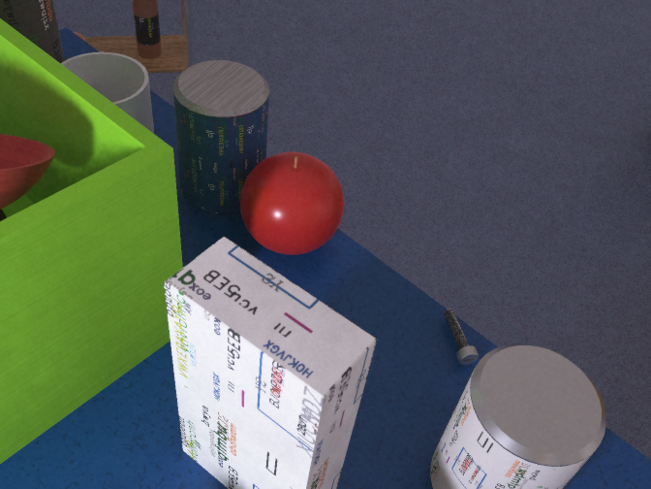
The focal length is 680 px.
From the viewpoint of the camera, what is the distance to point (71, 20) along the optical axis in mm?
2431

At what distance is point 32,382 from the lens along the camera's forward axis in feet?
1.308

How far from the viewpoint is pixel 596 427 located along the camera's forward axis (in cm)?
35.3

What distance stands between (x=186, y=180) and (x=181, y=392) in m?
0.235

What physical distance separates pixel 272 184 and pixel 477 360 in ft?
0.665

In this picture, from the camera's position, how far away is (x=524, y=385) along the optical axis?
36.6 centimetres

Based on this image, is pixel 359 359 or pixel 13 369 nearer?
pixel 359 359

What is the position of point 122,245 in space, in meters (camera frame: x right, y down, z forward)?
(-0.117, 0.001, 0.391)

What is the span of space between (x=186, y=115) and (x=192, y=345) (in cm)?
23.6

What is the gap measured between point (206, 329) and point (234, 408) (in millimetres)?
55

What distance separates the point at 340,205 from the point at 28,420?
0.866ft

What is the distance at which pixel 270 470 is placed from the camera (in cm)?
36.0

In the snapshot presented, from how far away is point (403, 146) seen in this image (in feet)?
7.007

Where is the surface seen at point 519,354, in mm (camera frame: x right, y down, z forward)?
(109, 62, 379)

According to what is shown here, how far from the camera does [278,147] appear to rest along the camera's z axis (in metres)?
2.069

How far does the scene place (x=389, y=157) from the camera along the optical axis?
2093mm

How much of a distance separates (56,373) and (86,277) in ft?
0.235

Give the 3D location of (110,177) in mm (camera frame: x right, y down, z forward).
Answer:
(-113, -35, 357)

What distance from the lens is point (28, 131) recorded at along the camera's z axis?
48.9 centimetres
